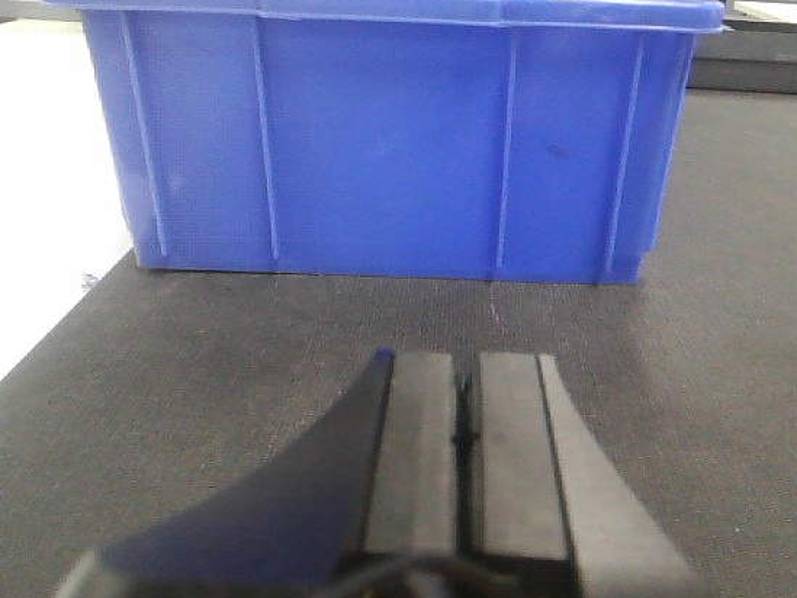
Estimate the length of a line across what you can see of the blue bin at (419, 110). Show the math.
True size ~ 31.3 cm
Endpoints: (101, 100), (678, 119)
Size in pixels = sqrt((678 - 101)**2 + (119 - 100)**2) = 577 px
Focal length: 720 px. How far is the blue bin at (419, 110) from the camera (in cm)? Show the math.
Distance = focal length * true size / size in pixels = 720 * 31.3 / 577 = 39.1 cm
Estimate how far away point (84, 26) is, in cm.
36.2
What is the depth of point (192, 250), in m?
0.43
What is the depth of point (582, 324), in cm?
40.5
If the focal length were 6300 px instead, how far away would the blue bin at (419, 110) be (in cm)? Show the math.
Distance = focal length * true size / size in pixels = 6300 * 31.3 / 577 = 341.8 cm
